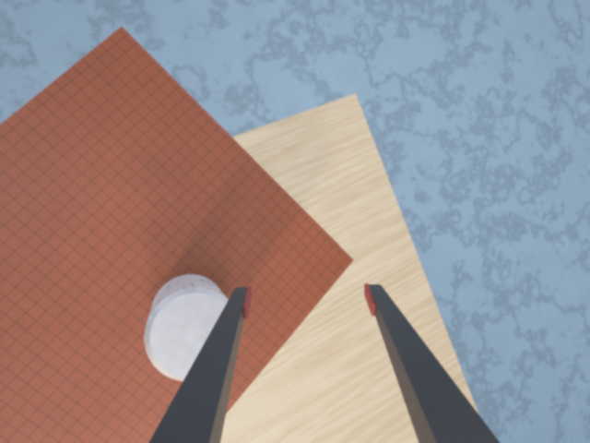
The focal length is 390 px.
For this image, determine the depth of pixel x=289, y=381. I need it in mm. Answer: 440 millimeters
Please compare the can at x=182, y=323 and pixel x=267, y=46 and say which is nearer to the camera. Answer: the can at x=182, y=323
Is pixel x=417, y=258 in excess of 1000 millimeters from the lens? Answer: no
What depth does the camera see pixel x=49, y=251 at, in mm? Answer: 374 millimeters
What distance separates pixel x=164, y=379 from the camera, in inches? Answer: 16 inches
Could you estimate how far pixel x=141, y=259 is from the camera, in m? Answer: 0.40 meters
